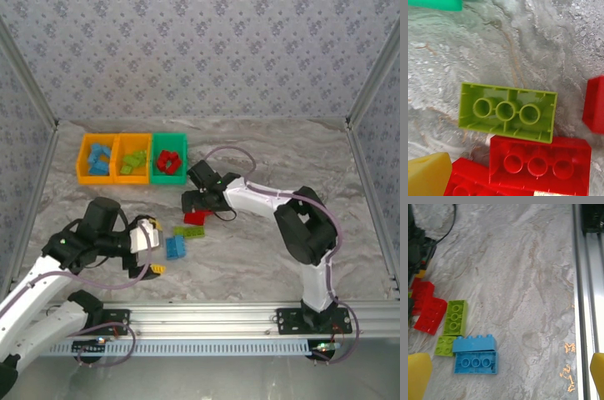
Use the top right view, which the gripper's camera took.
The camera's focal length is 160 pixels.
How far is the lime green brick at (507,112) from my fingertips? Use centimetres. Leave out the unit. 4
